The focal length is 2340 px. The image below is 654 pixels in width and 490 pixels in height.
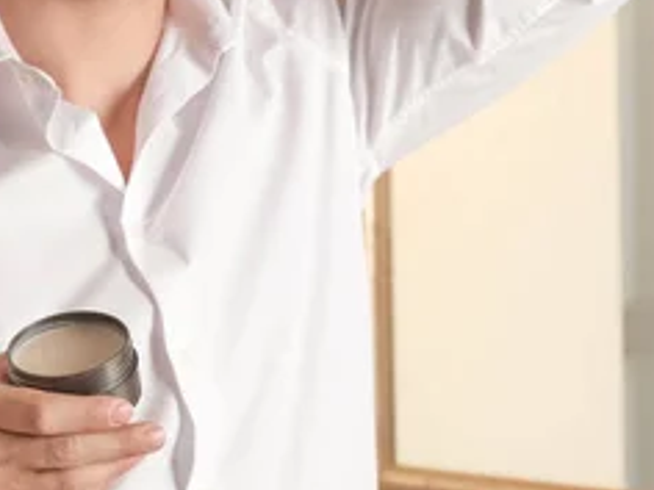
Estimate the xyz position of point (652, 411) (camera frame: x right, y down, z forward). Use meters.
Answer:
(0.34, 0.17, 2.43)

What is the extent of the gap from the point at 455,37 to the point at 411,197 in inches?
34.1

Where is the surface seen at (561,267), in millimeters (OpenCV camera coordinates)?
(252, 24, 2513)

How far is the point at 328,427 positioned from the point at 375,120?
0.83ft

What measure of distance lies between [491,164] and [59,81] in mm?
949

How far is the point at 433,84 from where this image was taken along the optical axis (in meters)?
1.80

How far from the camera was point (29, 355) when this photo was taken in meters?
1.35

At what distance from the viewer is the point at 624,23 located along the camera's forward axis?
2.44 m

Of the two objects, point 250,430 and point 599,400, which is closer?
point 250,430

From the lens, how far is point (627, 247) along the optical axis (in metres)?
2.46

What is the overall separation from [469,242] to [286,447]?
94 centimetres

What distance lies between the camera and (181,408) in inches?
64.0

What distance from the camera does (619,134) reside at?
2.46 m

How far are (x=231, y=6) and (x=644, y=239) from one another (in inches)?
31.7

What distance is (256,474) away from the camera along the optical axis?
166 centimetres

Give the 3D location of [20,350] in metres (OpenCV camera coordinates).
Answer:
(-0.17, 0.06, 1.35)

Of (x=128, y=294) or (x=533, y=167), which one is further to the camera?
(x=533, y=167)

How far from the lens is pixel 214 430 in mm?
1648

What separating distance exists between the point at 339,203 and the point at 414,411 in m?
0.89

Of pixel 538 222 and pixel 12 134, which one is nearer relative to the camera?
pixel 12 134

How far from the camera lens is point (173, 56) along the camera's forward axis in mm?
1715
